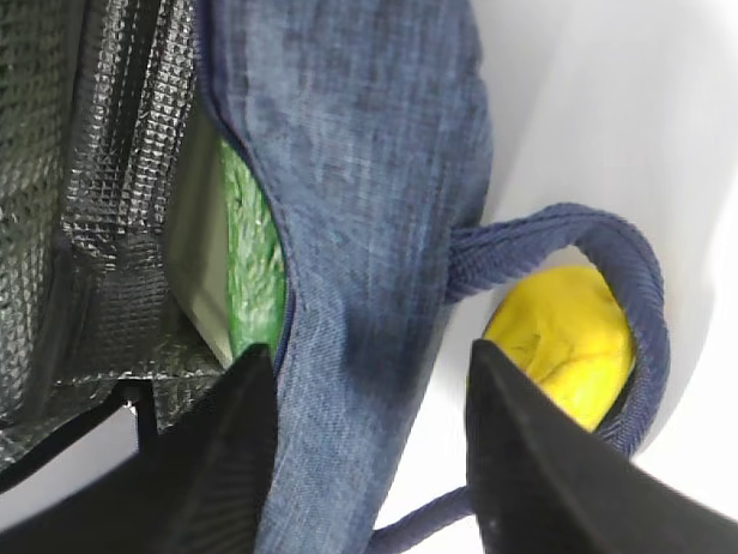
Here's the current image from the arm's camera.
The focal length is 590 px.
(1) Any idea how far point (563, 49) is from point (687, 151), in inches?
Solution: roughly 2.1 inches
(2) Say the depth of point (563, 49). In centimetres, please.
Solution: roughly 19.9 centimetres
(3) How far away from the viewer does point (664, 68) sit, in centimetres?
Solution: roughly 17.9 centimetres
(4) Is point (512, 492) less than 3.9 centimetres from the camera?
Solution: no
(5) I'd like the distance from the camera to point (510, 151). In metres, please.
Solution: roughly 0.219 metres
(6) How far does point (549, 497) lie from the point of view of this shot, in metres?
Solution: roughly 0.071 metres
